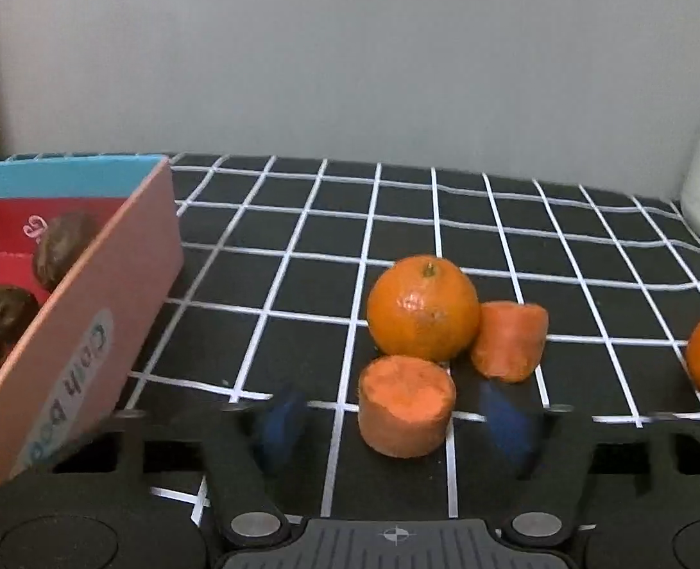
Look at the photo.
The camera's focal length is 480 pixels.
How far does the camera sit from the spot at column 310, row 180? 0.31 m
How far does the camera sit from the spot at column 483, row 341? 0.18 m
How far does the camera sit from the spot at column 76, row 300? 0.13 m
How far does the camera sit from the spot at column 110, row 131? 0.39 m
